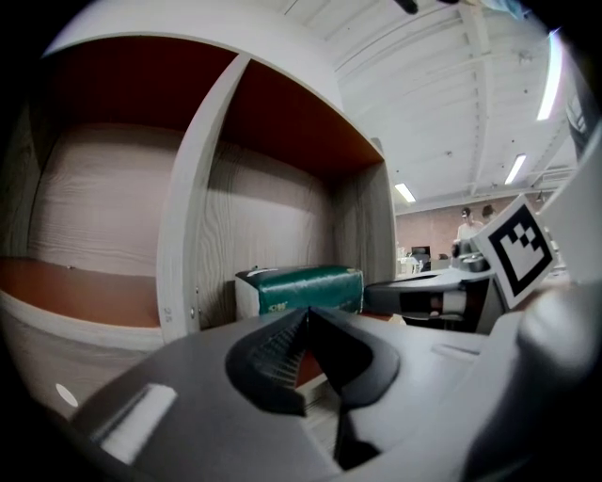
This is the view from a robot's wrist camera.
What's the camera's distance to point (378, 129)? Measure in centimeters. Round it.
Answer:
163 centimeters.
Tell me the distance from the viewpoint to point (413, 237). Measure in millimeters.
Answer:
3698 millimeters.
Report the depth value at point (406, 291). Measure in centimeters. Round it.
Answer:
10 centimeters.
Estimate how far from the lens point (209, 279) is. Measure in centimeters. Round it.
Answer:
16 centimeters.
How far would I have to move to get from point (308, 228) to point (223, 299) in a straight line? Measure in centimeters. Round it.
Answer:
19 centimeters.
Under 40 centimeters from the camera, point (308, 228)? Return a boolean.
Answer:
True
